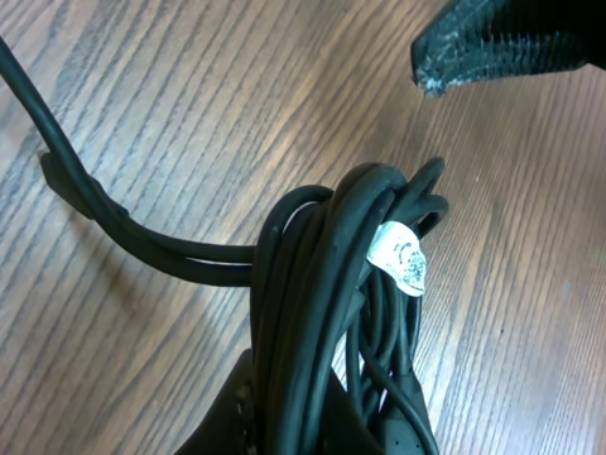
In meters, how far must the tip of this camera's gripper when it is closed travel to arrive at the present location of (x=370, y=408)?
0.04

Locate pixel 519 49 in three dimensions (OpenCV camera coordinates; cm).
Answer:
(7.6, -6.2, 14.4)

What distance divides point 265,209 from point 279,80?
7.6cm

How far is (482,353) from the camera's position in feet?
0.93

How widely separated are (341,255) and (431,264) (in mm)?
205

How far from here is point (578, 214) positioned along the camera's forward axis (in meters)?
0.33

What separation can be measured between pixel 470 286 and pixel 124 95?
0.24m

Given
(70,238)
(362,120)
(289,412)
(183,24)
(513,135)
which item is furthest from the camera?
(513,135)

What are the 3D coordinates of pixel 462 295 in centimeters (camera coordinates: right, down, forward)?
(10.8, 4.6, 27.9)

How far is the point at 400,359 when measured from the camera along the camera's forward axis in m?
0.12

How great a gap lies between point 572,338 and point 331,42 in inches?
11.20

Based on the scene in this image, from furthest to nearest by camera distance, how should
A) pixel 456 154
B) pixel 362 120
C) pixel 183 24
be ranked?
pixel 456 154, pixel 362 120, pixel 183 24

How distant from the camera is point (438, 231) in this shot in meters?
0.28

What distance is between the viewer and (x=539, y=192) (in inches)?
12.50

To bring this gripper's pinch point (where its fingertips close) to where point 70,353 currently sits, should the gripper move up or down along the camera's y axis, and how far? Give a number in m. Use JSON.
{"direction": "down", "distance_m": 0.024}

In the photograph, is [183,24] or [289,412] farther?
[183,24]

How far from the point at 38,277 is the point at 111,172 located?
0.191ft

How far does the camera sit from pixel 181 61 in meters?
0.21

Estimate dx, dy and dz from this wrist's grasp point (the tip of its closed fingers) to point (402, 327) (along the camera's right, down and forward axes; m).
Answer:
(0.033, -0.004, 0.027)

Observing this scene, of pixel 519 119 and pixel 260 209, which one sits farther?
pixel 519 119

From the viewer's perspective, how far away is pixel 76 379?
0.604 ft

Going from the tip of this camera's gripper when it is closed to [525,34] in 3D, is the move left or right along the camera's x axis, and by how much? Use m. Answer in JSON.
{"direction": "right", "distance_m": 0.080}

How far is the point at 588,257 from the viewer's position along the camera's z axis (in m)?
0.34

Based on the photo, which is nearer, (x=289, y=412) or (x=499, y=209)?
(x=289, y=412)

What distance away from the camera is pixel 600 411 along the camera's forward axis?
0.33 metres

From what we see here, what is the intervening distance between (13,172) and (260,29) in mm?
148

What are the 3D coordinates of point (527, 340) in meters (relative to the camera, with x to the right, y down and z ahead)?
(0.163, 0.082, 0.301)
